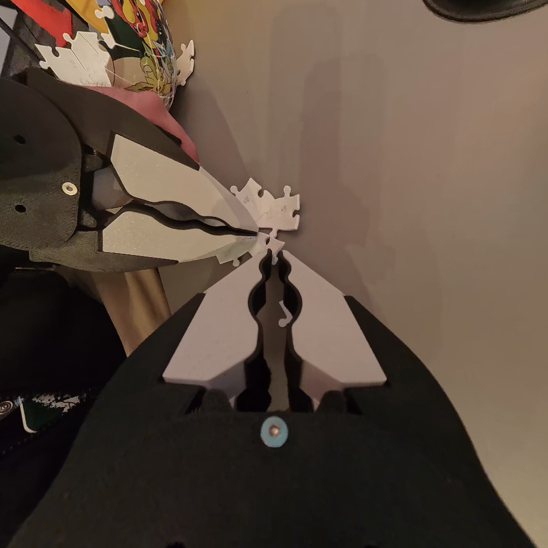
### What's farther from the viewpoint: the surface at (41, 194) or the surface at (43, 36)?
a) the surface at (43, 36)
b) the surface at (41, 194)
a

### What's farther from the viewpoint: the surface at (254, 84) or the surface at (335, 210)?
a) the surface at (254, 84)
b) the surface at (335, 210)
a

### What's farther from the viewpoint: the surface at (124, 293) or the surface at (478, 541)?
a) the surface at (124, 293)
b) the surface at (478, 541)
a

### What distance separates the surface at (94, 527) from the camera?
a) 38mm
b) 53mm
a

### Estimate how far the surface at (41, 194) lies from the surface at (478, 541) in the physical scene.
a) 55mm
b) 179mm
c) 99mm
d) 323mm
b

